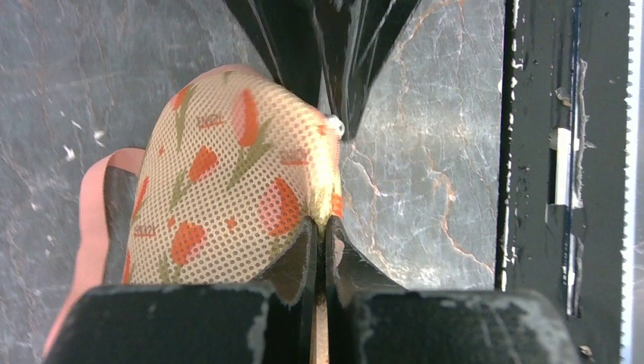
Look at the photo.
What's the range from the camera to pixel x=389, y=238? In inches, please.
About 10.8 inches.
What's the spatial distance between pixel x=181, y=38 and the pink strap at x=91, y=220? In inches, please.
About 6.2 inches.
